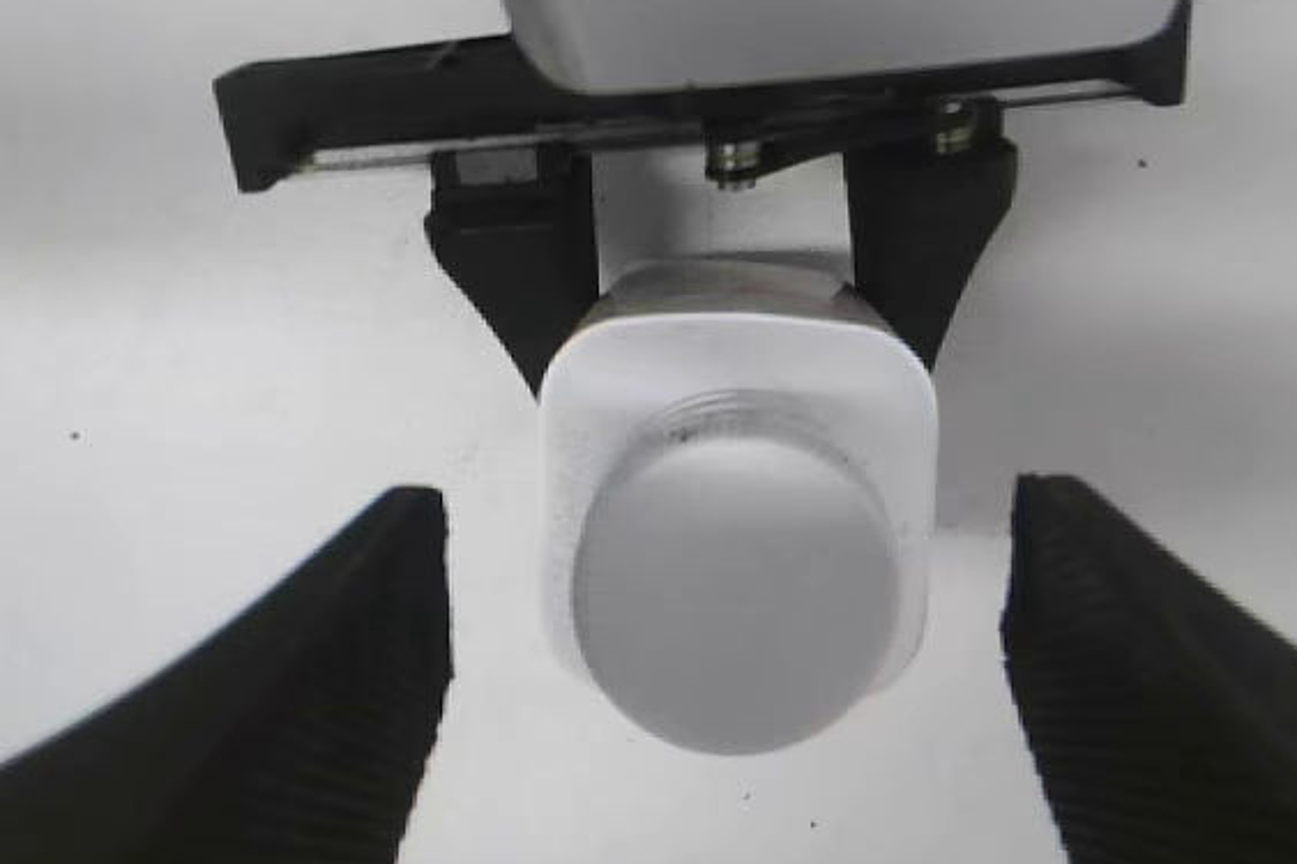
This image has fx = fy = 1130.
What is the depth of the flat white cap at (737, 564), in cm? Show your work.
Physical size ≈ 3.9 cm
Edges: (737, 425), (737, 752)
Size in pixels = 752 - 425 = 327 px
Distance = focal length * physical size / size in pixels = 1130 * 3.9 / 327 = 13.5 cm
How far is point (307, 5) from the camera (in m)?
0.233
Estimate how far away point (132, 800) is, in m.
0.068
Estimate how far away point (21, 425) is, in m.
0.249
